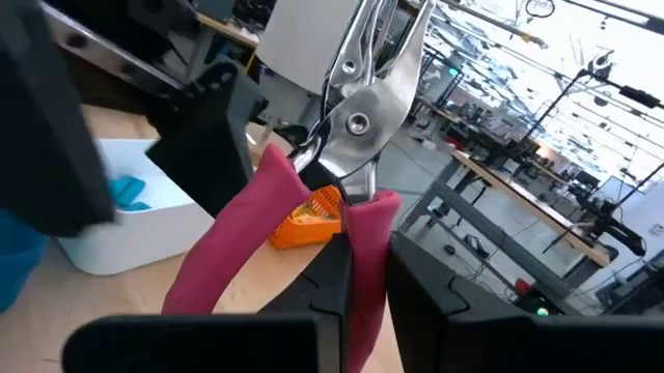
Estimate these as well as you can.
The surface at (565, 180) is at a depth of 352 centimeters.
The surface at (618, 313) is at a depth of 257 centimeters.
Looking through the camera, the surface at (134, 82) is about 14 centimeters away.
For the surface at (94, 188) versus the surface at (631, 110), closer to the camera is the surface at (94, 188).
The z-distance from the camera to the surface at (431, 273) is 8 centimeters.
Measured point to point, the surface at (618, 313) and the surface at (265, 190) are 347 centimeters apart.
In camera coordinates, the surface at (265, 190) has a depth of 9 centimeters.
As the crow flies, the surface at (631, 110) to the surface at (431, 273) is 435 centimeters.
